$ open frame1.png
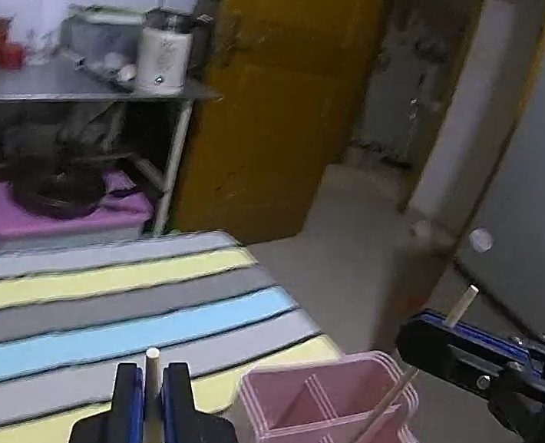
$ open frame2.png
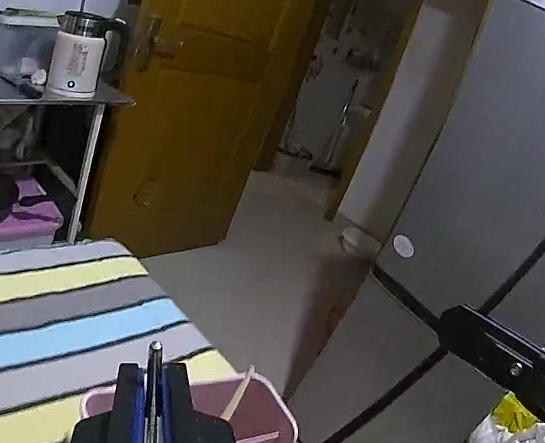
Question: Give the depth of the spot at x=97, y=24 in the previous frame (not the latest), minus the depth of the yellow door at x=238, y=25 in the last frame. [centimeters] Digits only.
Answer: -37.2

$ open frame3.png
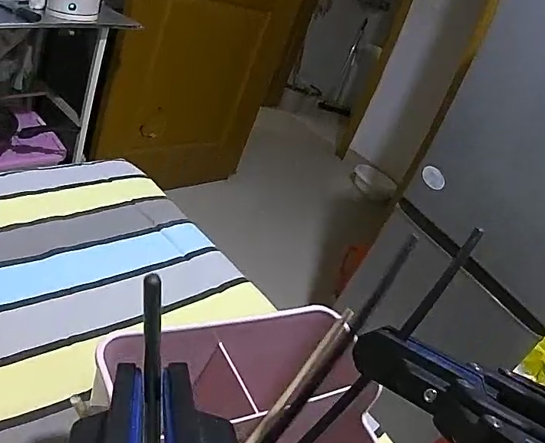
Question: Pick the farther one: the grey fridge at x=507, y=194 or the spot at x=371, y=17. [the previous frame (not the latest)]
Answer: spot at x=371, y=17

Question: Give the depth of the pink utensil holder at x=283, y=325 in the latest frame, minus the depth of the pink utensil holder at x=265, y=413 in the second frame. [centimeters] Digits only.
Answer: -7.9

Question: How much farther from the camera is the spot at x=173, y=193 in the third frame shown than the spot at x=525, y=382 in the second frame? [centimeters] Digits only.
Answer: 179.6

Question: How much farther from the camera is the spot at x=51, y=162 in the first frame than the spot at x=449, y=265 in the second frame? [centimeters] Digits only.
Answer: 30.2

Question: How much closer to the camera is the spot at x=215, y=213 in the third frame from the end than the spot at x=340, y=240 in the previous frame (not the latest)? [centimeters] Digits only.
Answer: 112.9

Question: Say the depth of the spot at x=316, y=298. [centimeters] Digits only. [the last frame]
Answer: 176.4

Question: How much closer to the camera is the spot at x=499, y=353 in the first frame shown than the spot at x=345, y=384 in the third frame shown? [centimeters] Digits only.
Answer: 9.5

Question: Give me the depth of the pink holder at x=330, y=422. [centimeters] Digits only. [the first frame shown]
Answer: 34.2

